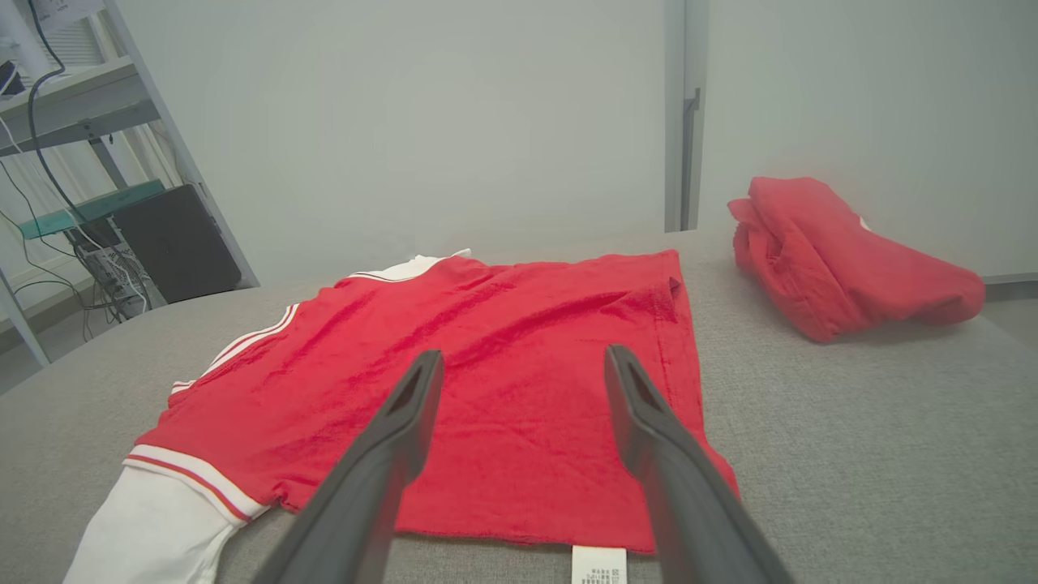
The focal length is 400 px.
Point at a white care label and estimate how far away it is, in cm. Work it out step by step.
Position in the image: (600, 562)
Endpoints: (572, 564), (626, 564)
Size in the image = 626 - 572 = 54 px
True size ≈ 2.5 cm
Distance from the camera = focal length · true size / size in the image = 400 · 2.5 / 54 = 18.5 cm
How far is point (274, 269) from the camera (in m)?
0.947
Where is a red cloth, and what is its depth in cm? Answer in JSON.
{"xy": [845, 281], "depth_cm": 26.2}
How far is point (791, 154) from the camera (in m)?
0.704
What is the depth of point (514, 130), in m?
0.731
